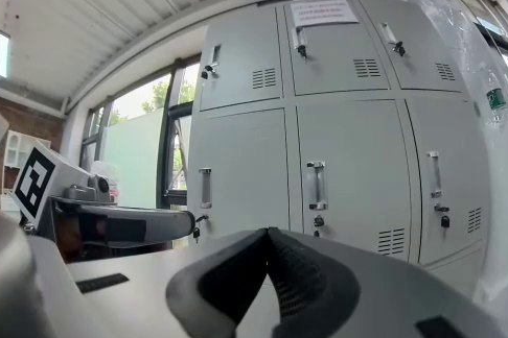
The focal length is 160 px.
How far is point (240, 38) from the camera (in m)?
0.483
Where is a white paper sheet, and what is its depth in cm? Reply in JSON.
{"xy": [325, 11], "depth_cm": 43.2}
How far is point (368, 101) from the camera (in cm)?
35.2
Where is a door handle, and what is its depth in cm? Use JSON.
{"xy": [318, 202], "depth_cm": 33.4}
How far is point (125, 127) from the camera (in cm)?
163.1
